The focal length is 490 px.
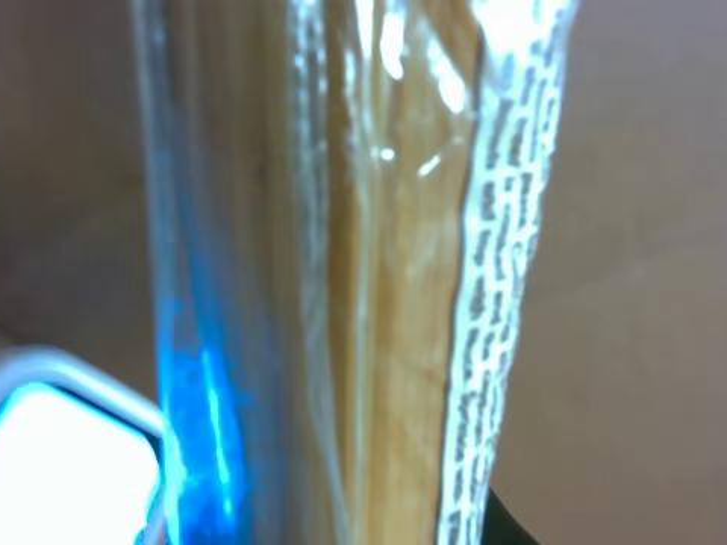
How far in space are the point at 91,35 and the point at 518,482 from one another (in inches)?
13.55

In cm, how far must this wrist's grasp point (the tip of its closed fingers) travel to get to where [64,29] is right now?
18.0

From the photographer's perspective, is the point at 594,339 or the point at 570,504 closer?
the point at 594,339

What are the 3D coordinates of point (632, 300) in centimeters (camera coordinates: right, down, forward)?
(13.7, 1.4, 24.9)

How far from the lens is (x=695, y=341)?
10.34 inches

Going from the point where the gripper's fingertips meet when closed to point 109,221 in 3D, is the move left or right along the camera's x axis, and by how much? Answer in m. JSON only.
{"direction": "left", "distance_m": 0.114}

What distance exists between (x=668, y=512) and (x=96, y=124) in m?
0.431

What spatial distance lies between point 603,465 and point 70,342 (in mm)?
336

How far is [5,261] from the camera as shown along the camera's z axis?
23.4 cm

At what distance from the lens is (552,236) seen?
9.00 inches

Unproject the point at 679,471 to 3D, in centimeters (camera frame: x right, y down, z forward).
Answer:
(21.1, 13.3, 32.7)

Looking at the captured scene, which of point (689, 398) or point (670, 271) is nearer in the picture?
point (670, 271)

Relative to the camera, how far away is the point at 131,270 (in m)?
0.236

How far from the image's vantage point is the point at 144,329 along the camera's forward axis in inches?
10.23

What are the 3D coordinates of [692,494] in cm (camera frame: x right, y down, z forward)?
(23.0, 15.5, 34.0)

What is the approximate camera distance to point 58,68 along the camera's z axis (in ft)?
0.598

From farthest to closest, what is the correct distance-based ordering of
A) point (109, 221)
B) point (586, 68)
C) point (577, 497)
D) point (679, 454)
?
point (577, 497), point (679, 454), point (109, 221), point (586, 68)

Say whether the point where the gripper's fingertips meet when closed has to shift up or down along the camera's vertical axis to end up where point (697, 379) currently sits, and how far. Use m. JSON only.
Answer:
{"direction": "down", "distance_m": 0.027}

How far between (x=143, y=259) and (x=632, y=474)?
0.333 m

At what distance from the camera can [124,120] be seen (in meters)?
0.194

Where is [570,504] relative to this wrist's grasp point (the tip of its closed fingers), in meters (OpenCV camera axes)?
(0.148, 0.131, 0.254)

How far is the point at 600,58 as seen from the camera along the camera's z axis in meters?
0.183

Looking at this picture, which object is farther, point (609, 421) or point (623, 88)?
point (609, 421)

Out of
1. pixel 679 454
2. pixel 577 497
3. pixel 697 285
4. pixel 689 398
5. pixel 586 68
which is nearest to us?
pixel 586 68

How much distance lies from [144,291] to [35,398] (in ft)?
0.278

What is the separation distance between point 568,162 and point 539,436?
18.3cm

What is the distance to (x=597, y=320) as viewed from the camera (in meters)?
0.257
